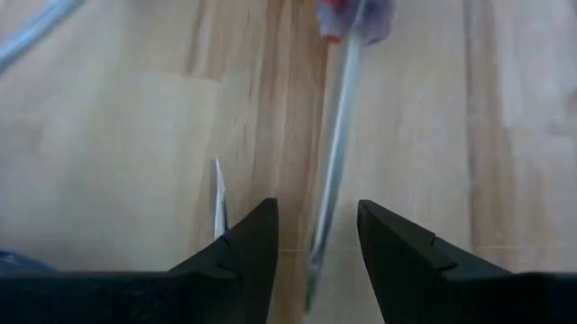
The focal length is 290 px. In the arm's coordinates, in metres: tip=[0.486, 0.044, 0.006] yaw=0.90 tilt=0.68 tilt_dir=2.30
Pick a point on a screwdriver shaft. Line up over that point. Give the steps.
Screwdriver shaft: at (333, 171)
Spot straight below the gripper: (317, 216)
Offset right in the picture ≈ 0.006 m
Offset up in the picture ≈ 0.019 m
Picture right, in the arm's axes = (cos(yaw), sin(yaw)) = (cos(0.90), sin(0.90)) = (0.622, 0.783)
Picture up, in the arm's axes = (-sin(yaw), cos(yaw)) = (-0.783, 0.622)
Move = offset right · picture right + offset up · picture up = 0.006 · (0.622, 0.783) + 0.019 · (-0.783, 0.622) = (-0.011, 0.017) m
Target = tip + move = (0.486, 0.044) + (-0.011, 0.017) = (0.475, 0.061) m
Length of the move = √((-0.011)² + 0.017²) = 0.02025 m
Already lined up (within 0.02 m)? 0.02025 ≥ 0.02, so no
